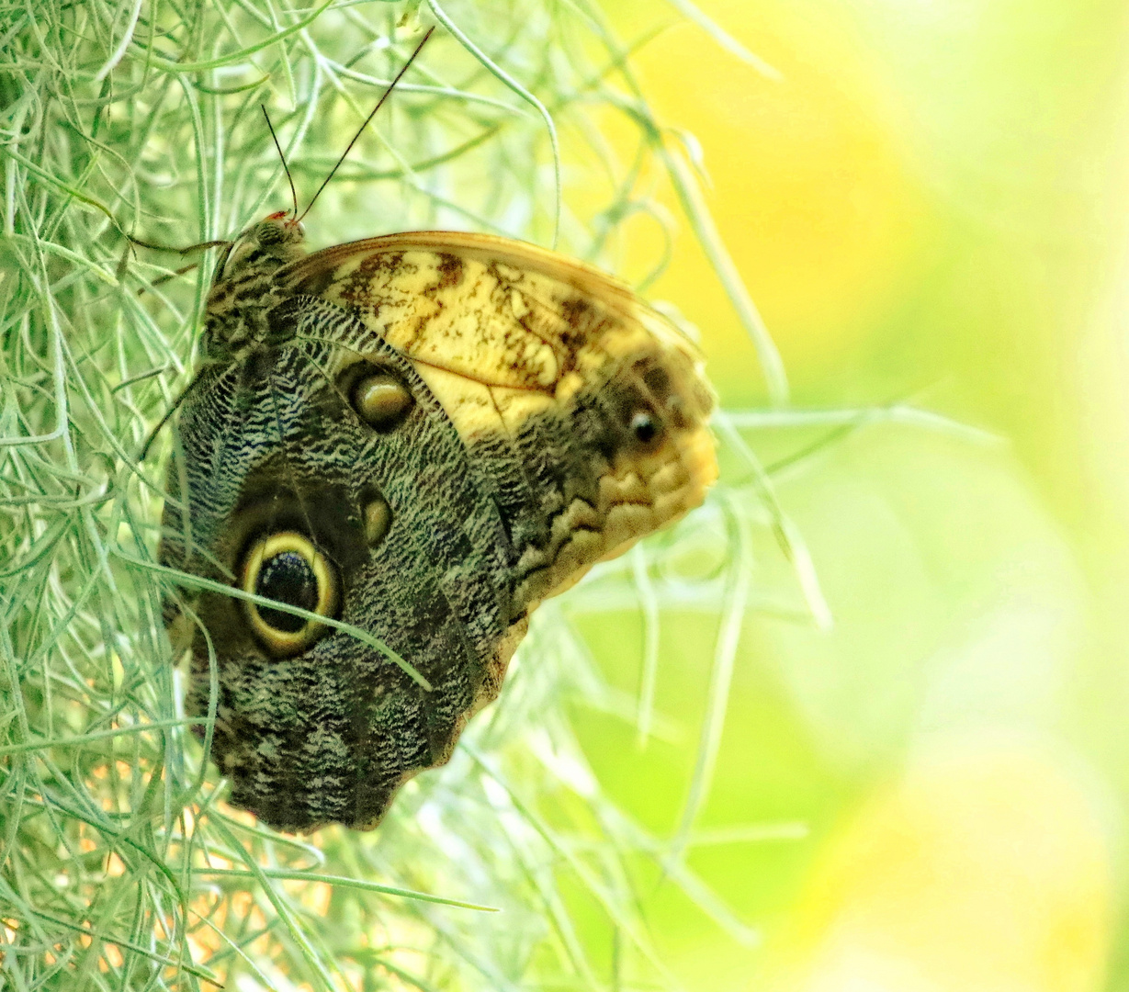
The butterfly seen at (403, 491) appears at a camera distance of 0.26 metres.
